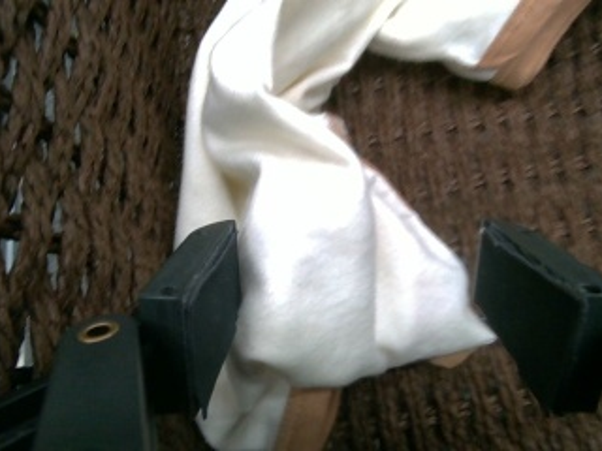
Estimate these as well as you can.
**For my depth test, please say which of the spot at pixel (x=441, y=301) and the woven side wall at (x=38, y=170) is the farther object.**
The spot at pixel (x=441, y=301).

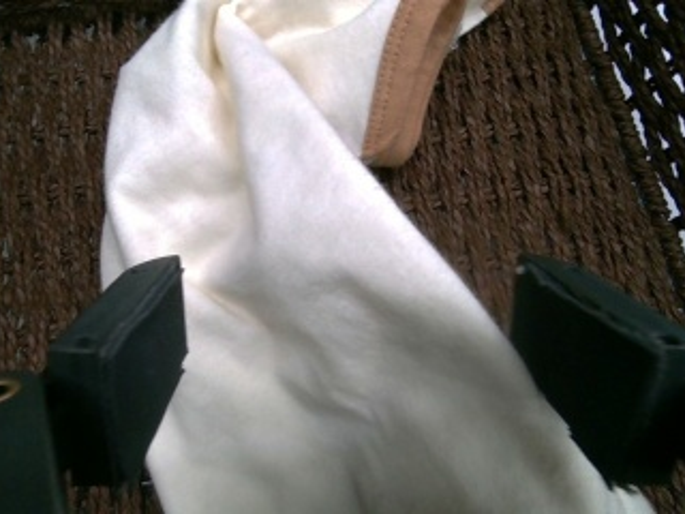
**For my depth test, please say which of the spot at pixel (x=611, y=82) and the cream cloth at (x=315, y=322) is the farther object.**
The spot at pixel (x=611, y=82).

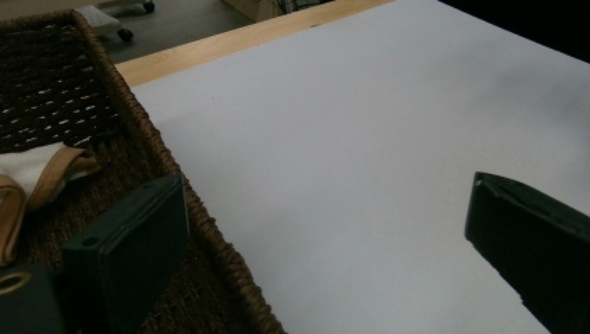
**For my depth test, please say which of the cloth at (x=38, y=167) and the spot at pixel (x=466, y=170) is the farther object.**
The spot at pixel (x=466, y=170).

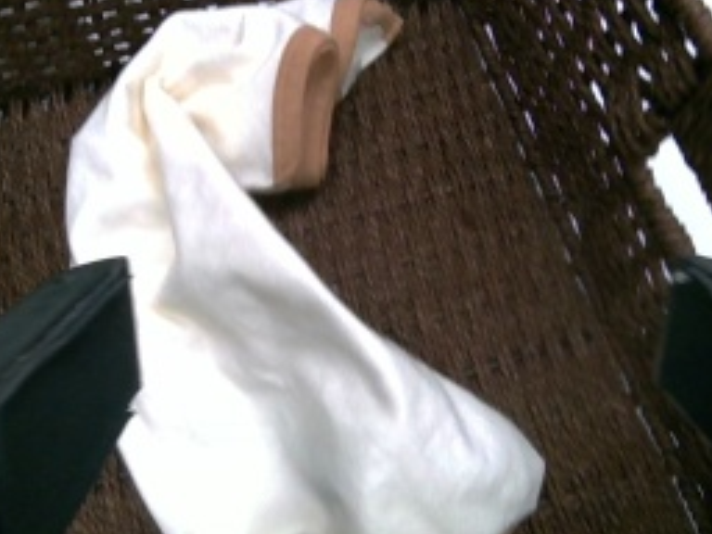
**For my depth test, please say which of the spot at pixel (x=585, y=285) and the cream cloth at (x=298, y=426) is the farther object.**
The spot at pixel (x=585, y=285).

